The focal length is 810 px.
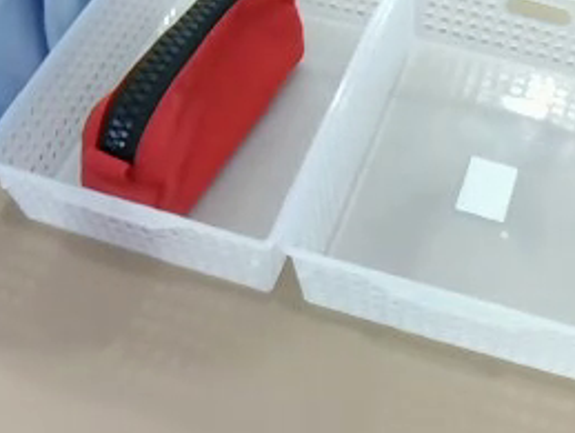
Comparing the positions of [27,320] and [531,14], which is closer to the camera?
[27,320]

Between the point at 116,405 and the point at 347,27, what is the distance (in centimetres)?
36.2

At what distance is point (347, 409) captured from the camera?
1.575ft

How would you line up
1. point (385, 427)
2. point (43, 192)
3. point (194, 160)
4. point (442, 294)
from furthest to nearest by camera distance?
point (194, 160) → point (43, 192) → point (385, 427) → point (442, 294)

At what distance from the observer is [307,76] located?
2.083 feet

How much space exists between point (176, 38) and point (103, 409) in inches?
9.48

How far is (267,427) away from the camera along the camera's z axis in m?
0.476

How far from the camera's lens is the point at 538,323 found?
426 millimetres

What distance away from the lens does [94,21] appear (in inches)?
23.28

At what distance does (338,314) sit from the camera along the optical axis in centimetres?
51.8

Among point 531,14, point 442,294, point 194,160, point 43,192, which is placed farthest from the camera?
point 531,14

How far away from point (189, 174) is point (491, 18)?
271 mm

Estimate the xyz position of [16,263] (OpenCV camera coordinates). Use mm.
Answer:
(-193, 32, 552)

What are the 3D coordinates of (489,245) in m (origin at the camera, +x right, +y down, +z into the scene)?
(0.137, 0.019, 0.538)

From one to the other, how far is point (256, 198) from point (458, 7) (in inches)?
8.89

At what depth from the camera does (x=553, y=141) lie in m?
0.589

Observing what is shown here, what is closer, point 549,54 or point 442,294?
point 442,294

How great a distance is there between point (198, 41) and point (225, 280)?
159 millimetres

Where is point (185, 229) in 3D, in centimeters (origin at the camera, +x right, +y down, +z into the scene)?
(-6.1, 0.8, 47.9)

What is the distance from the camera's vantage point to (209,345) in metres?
0.509

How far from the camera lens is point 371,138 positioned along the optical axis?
58.9cm

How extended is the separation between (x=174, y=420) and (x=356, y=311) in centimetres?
13.3
